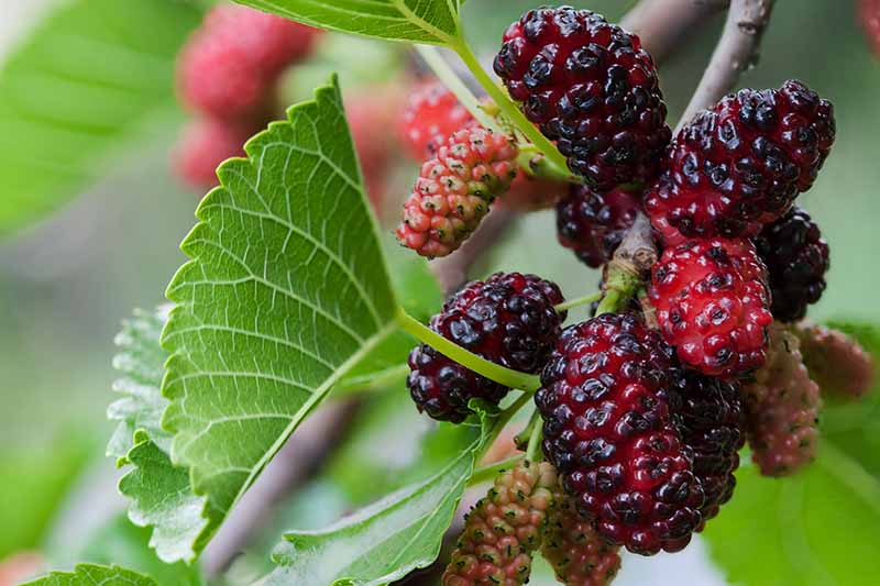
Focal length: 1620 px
the green leaf located at 272,302 distance to camera ... 0.171 m
required jaw opening for the cluster of mulberries located at 661,341 ... 0.042 m
camera-to-unripe green mulberry located at 782,408 distance ... 0.191 m
width of the green stem located at 468,356 ... 0.002 m
the unripe green mulberry located at 782,408 length ... 0.018 m
the ripe dark purple mulberry located at 620,434 to the green leaf located at 272,302 straight line ... 0.039 m
the ripe dark purple mulberry located at 620,434_width ... 0.014 m
